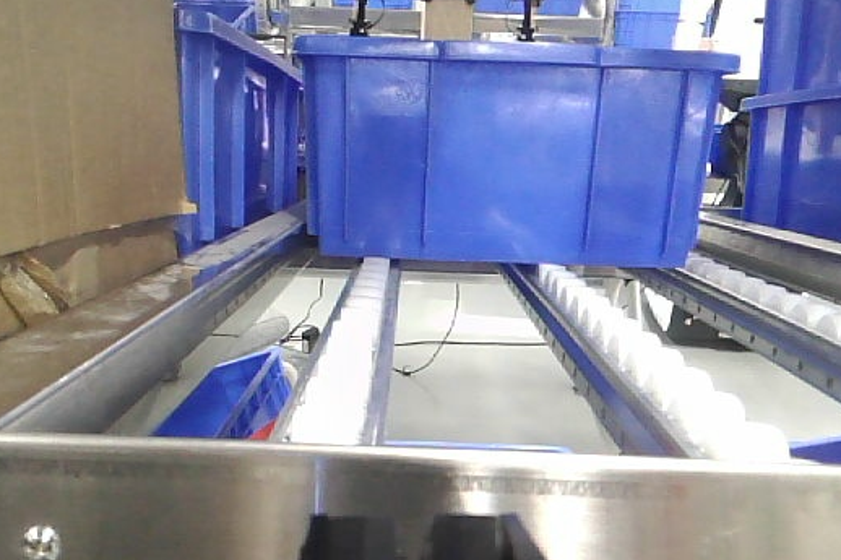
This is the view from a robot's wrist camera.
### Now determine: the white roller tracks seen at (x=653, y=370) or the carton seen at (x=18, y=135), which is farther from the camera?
the white roller tracks

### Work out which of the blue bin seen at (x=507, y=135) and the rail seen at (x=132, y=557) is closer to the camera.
the rail

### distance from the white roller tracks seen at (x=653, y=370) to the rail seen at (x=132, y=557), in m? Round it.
0.27 meters

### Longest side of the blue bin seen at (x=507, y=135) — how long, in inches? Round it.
13 inches

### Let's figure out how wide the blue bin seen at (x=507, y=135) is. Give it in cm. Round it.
18 centimeters

